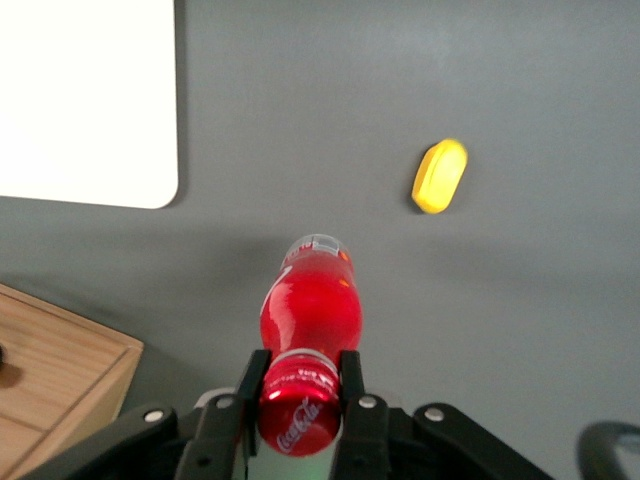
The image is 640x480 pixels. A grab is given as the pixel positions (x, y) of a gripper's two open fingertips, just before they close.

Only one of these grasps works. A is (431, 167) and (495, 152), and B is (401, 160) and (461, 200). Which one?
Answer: B

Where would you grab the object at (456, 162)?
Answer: [[403, 180], [467, 170]]

